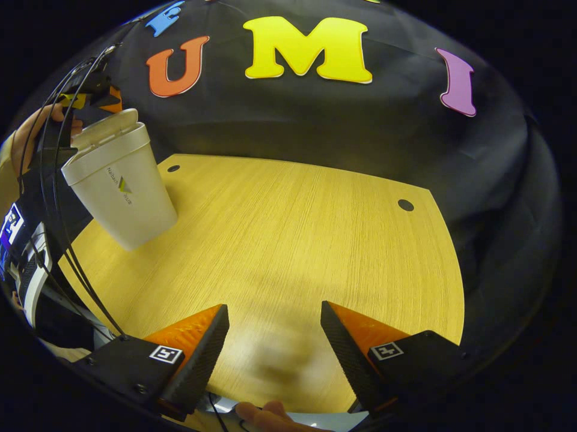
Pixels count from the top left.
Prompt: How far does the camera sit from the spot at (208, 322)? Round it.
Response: 4 in

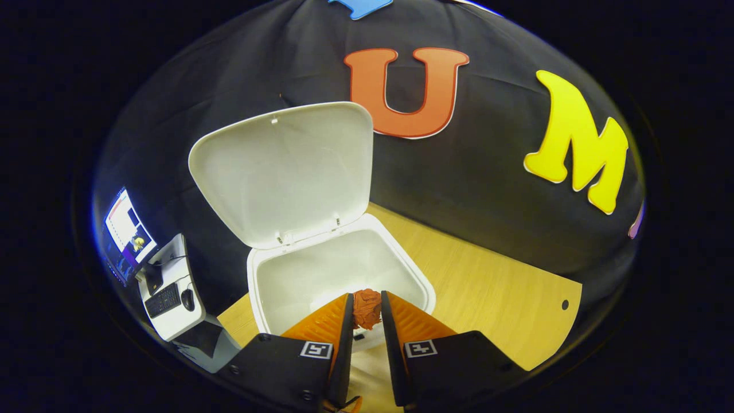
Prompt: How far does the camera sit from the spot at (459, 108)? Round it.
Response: 12 in

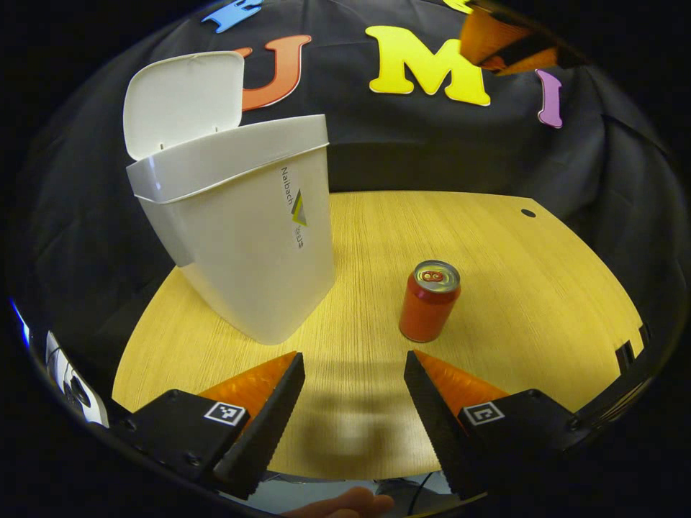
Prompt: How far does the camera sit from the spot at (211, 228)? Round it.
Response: 6 in

